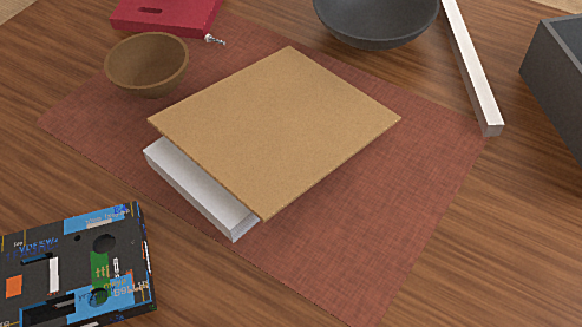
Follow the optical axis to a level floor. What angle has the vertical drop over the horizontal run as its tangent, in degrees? 53
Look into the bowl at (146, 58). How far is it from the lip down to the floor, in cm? 3.1
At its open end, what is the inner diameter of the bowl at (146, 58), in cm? 7.7
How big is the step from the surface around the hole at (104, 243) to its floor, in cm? 0.6
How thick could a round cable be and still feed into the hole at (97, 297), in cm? 1.6
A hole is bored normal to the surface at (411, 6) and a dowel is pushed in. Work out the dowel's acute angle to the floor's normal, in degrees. 46
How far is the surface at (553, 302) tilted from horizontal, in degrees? 0
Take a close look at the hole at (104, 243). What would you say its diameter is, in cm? 1.8
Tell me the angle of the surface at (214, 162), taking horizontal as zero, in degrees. 9
